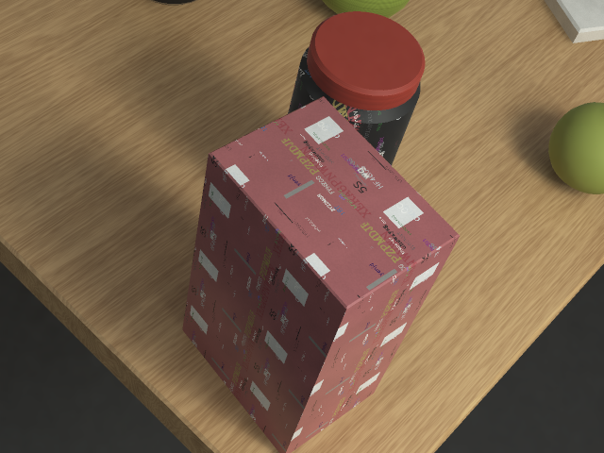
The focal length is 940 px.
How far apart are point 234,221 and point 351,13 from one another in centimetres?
15.0

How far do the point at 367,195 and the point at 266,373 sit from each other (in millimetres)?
115

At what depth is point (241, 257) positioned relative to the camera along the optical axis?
431 millimetres

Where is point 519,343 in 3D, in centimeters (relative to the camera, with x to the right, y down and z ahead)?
(13.3, 7.2, 57.2)

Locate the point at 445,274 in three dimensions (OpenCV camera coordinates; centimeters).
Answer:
(9.1, 3.0, 59.3)

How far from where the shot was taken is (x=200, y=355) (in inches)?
20.89

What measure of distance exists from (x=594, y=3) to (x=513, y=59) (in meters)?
0.09

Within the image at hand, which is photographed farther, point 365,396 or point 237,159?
point 365,396

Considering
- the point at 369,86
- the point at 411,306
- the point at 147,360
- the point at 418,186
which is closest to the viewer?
the point at 411,306

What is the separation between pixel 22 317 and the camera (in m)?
1.24

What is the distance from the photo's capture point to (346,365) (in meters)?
0.45

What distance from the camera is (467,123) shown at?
673 mm

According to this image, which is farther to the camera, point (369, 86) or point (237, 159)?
point (369, 86)

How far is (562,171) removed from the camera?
0.63 meters

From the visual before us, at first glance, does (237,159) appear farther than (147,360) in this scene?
No

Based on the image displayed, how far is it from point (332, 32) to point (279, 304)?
0.16m

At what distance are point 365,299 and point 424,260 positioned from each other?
3.4 centimetres

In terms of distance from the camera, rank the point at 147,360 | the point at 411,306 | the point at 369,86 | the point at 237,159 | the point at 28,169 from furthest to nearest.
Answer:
1. the point at 28,169
2. the point at 147,360
3. the point at 369,86
4. the point at 411,306
5. the point at 237,159

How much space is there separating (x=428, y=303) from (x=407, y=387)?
0.199 ft

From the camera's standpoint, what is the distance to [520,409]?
1290 millimetres

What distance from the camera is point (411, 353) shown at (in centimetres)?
55.5

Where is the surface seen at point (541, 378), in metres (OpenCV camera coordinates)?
(0.337, 0.215, 1.324)

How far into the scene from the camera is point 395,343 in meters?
0.48
